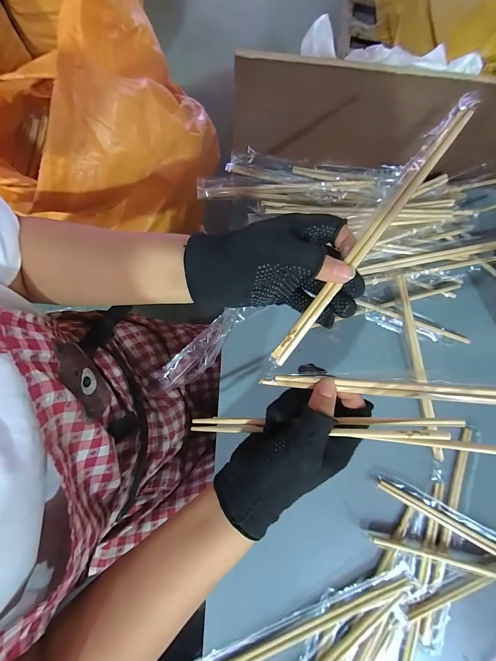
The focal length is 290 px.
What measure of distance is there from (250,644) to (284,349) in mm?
331

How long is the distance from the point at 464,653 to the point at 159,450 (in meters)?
0.43

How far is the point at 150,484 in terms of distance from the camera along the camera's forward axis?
40.2cm

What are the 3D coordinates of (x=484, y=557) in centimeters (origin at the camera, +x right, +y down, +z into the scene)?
(28.3, 27.2, 34.2)

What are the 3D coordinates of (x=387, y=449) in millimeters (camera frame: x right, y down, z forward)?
(179, 152, 366)

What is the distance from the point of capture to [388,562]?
1.066ft

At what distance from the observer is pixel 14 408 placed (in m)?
0.20

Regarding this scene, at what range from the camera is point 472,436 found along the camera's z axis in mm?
371

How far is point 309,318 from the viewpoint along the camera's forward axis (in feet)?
0.80

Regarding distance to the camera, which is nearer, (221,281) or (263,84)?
(221,281)

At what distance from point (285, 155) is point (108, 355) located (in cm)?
37.2

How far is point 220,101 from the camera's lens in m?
1.07

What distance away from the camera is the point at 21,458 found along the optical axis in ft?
0.62

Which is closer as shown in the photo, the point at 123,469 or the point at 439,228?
the point at 123,469

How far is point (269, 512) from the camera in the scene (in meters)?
0.22

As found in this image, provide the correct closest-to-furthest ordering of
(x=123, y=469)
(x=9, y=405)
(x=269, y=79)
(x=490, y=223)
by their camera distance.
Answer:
(x=9, y=405) < (x=269, y=79) < (x=123, y=469) < (x=490, y=223)

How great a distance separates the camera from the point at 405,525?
0.34m

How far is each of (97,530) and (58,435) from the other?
10.0 centimetres

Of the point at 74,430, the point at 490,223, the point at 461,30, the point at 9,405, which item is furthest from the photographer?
the point at 461,30

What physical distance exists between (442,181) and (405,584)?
19.70 inches

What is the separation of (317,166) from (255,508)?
0.43 m

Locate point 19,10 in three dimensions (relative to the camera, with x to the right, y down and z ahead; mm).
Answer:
(-574, -807, 720)
